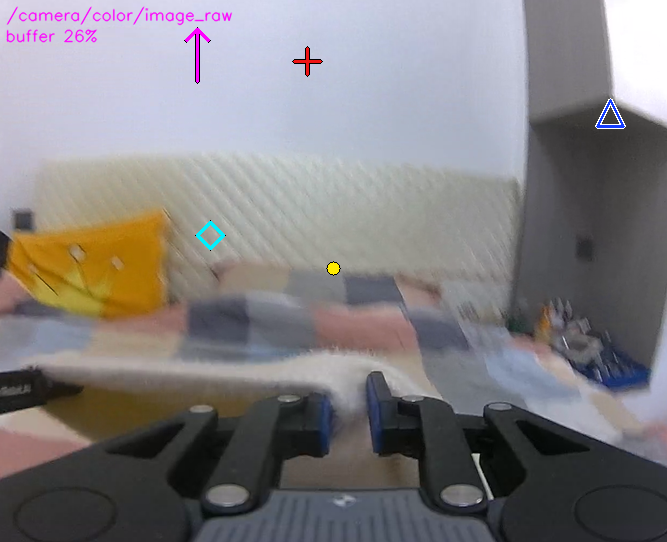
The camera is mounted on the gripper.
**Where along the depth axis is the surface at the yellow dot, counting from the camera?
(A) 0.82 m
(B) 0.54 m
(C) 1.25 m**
C

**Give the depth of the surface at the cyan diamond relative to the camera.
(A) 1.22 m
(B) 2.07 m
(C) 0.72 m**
A

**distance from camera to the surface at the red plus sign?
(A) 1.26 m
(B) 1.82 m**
A

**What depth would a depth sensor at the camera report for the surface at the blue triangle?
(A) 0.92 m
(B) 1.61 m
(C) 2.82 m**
A

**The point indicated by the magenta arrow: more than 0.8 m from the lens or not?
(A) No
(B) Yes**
B

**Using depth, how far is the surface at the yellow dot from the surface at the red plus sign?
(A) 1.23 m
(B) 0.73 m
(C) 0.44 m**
B

